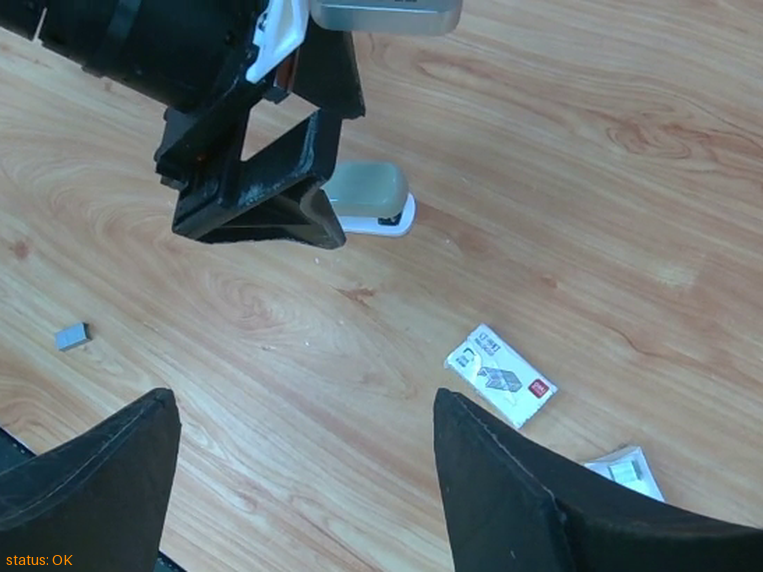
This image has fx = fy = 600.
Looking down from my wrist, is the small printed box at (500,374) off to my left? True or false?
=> False
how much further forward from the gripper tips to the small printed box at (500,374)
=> 10.9 cm from the fingertips.
